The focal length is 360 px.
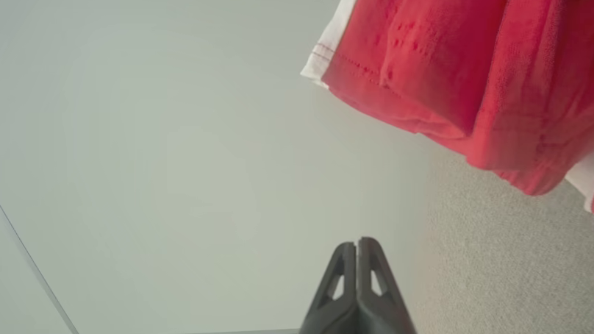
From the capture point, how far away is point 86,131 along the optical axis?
0.793 meters

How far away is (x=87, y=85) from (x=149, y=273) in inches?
17.76

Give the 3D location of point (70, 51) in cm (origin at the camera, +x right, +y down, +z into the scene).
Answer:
(-39.0, -19.7, 72.4)

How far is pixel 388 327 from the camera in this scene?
0.067 metres

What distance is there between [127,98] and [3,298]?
2.040 ft

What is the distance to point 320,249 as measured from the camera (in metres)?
0.901

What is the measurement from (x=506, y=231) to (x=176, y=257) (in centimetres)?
83.9

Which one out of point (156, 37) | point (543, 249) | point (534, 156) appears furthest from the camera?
point (156, 37)

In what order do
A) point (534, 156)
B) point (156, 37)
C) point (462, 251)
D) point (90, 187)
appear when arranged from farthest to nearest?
point (90, 187) > point (156, 37) > point (462, 251) > point (534, 156)

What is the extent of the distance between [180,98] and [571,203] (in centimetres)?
71.0

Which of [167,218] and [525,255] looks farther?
[167,218]

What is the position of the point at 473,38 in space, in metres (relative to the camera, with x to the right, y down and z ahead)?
(0.051, -0.037, 0.104)

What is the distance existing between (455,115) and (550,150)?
0.127 ft

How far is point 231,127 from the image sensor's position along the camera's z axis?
78.7 cm

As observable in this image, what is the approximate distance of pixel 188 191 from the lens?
0.844m

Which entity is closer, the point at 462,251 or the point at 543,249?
the point at 543,249

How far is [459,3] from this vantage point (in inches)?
4.04

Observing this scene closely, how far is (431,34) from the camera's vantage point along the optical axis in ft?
0.346

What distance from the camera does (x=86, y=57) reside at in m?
0.728

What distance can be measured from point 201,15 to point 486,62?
67.9 cm

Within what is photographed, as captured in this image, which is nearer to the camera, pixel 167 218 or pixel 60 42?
pixel 60 42

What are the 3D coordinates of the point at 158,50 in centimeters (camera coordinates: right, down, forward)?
(-24.2, -20.2, 72.1)

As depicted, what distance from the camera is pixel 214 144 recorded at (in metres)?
0.799
